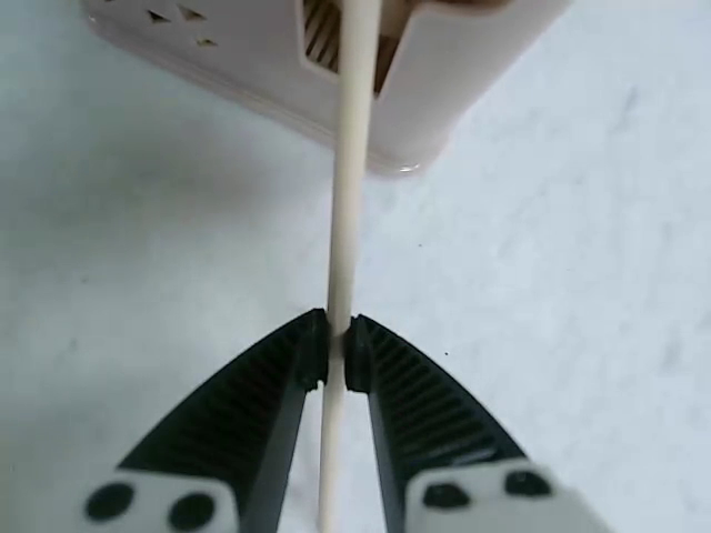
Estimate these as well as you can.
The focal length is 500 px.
distance camera to the surface at 531,348:
20.2 cm
sensor-to-surface at 306,140 distance:
19.6 cm
farther target (the surface at 48,40, the surface at 377,114):
the surface at 48,40
range to the surface at 648,265:
21.0 cm
the surface at 197,290 depth value:
18.8 cm
camera-to-surface at 246,337 distance:
19.0 cm
direct distance the surface at 377,114–the surface at 197,290:
9.4 cm
